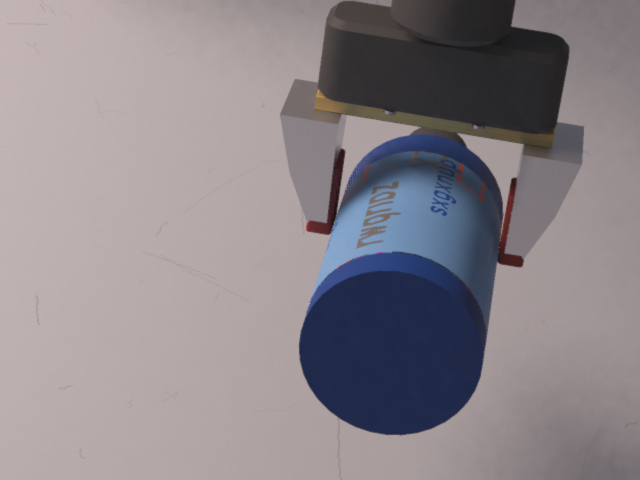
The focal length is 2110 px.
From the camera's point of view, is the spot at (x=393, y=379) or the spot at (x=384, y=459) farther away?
The spot at (x=384, y=459)

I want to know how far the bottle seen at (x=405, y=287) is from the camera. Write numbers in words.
Seven hundred thirty-seven millimetres

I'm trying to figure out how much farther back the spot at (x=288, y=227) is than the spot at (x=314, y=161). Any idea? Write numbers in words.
One hundred ninety-nine millimetres

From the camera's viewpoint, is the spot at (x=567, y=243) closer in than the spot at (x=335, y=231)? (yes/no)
No

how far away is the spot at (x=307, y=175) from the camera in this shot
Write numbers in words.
Eight hundred nine millimetres

